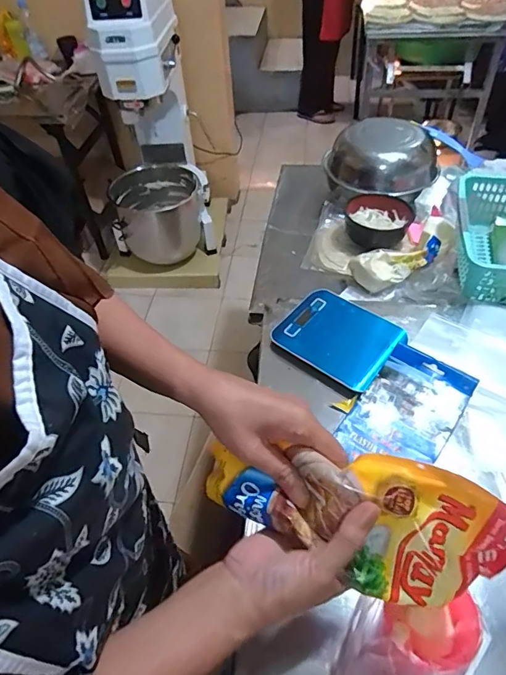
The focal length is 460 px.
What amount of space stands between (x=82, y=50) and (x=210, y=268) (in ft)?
3.33

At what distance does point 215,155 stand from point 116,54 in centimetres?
88.3

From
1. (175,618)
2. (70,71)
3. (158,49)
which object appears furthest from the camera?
(70,71)

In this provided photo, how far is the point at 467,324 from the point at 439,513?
0.47 m

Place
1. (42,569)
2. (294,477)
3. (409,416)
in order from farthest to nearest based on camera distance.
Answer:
(409,416), (294,477), (42,569)

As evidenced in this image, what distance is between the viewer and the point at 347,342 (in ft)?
2.25

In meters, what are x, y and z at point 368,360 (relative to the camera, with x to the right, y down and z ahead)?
(0.166, 0.033, 0.658)

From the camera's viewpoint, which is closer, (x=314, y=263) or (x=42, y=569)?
(x=42, y=569)

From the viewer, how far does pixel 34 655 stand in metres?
0.22

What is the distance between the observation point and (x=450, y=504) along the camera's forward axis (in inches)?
12.53

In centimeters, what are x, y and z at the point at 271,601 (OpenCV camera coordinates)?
(1.3, 17.8, 30.8)

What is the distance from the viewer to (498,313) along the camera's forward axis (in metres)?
0.73

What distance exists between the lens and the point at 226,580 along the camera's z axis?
1.062 feet

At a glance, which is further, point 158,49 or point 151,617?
point 158,49

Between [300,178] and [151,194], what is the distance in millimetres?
716

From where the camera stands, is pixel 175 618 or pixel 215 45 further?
pixel 215 45

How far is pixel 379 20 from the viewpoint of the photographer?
79.85 inches

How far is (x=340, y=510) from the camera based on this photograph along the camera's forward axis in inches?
12.85

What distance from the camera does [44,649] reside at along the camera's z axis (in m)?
0.22

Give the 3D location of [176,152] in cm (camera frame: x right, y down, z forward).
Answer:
(-33.3, -80.8, 200.3)

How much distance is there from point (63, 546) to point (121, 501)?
55 mm

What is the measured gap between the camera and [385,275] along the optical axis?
2.882ft

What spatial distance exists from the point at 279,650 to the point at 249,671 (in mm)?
39
